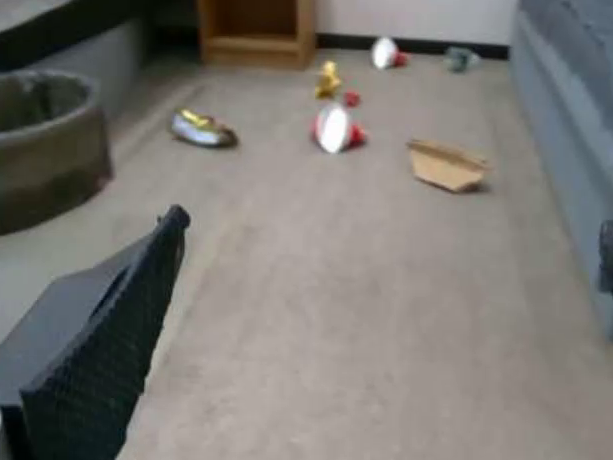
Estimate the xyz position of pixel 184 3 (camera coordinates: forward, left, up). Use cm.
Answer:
(205.8, 49.2, 69.4)

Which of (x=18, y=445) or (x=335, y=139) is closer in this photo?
(x=18, y=445)

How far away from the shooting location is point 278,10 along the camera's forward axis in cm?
199.6

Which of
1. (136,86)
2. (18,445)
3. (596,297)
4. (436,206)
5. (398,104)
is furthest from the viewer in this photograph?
(136,86)

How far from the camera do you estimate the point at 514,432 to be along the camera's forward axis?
58.1cm

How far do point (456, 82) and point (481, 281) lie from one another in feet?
3.406

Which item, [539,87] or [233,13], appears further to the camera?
[233,13]

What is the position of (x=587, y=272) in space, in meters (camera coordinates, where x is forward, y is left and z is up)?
(0.794, -0.487, -0.055)

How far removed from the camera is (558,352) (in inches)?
26.85

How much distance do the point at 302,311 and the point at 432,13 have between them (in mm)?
1455

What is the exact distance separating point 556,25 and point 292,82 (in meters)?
0.925

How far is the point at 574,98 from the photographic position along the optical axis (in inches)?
33.54

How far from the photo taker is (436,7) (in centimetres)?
191.6

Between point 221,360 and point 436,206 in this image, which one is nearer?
point 221,360

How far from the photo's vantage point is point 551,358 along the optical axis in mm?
673

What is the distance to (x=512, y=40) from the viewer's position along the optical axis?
181.7cm

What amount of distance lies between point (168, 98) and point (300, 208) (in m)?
0.760

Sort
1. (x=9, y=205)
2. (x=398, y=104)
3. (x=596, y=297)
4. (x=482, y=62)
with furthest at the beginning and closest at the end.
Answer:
1. (x=482, y=62)
2. (x=398, y=104)
3. (x=596, y=297)
4. (x=9, y=205)

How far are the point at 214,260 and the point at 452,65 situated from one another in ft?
4.149

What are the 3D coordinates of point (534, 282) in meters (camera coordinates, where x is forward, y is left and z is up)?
(0.815, -0.400, -0.069)

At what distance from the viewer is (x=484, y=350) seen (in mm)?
698

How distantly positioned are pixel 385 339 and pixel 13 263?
1.700 ft

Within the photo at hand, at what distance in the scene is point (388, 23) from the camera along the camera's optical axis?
1.983 metres
